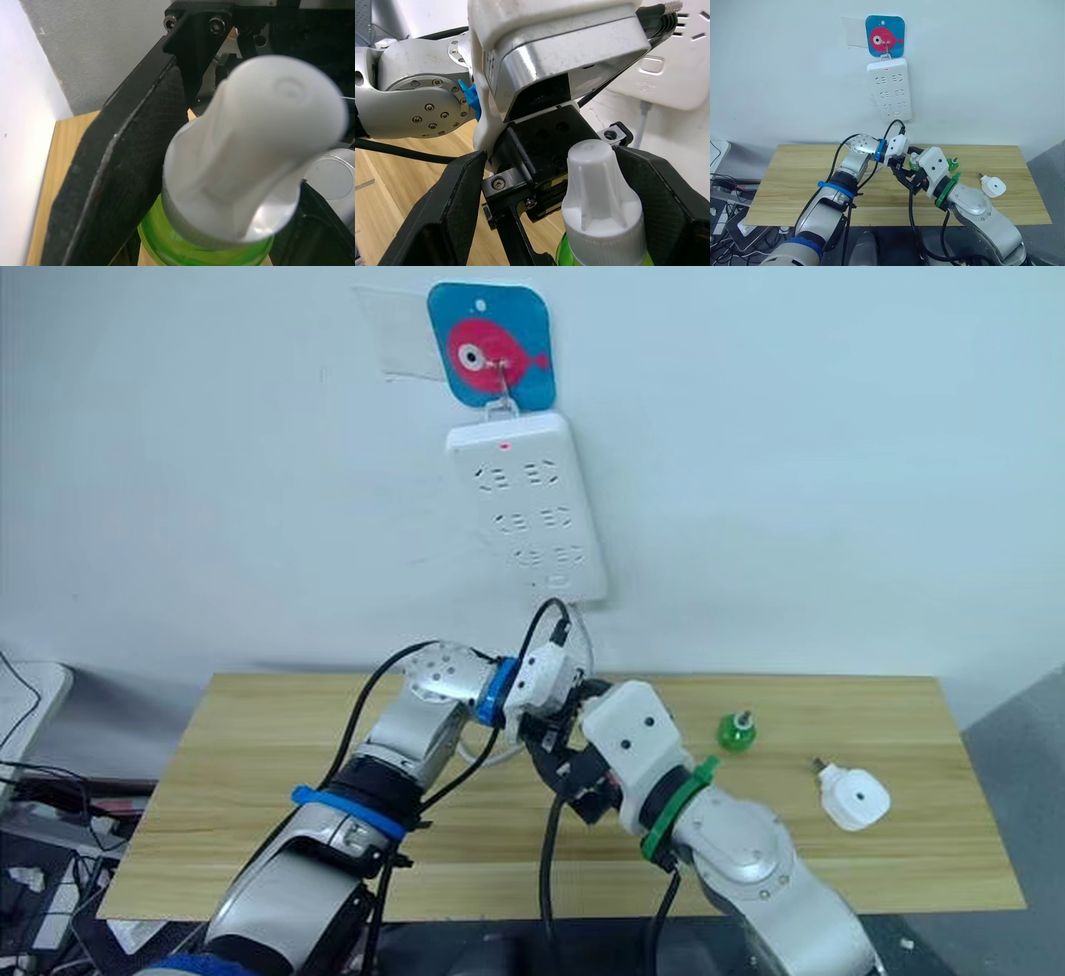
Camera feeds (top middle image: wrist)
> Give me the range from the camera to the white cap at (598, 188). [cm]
6.8 cm
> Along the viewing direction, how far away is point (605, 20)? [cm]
6.5 cm
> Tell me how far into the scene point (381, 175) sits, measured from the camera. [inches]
13.4 in
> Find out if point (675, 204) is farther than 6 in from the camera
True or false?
false
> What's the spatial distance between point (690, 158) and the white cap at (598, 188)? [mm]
232 mm
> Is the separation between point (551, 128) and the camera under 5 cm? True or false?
false
